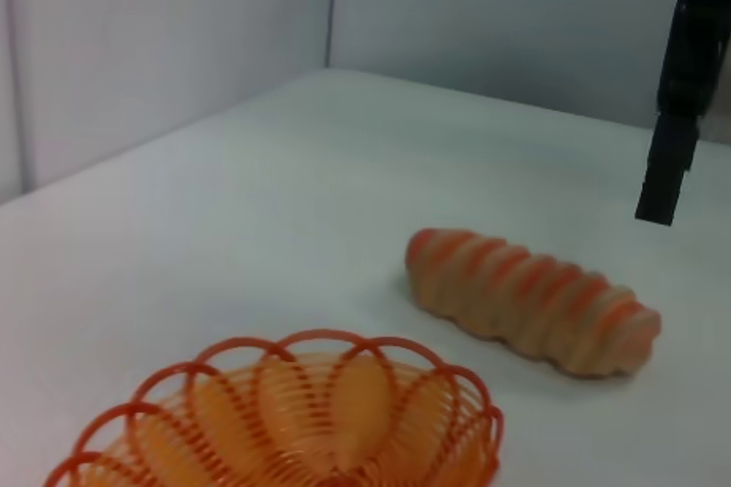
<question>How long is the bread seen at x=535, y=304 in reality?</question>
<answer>around 13.4cm</answer>
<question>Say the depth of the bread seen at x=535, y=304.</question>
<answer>around 46.2cm</answer>
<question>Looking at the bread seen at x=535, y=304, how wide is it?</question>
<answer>around 5.2cm</answer>
